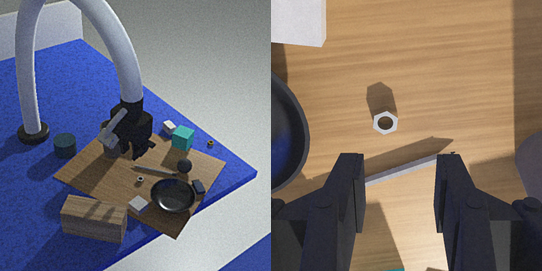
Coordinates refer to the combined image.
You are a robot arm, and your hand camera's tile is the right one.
Comparing the block located at (290, 21) with the nut located at (385, 127), the nearer to the camera is the block.
The depth of the surface at (276, 70) is 211 millimeters.
Looking through the camera, the pencil located at (402, 170) is about 249 millimeters away.
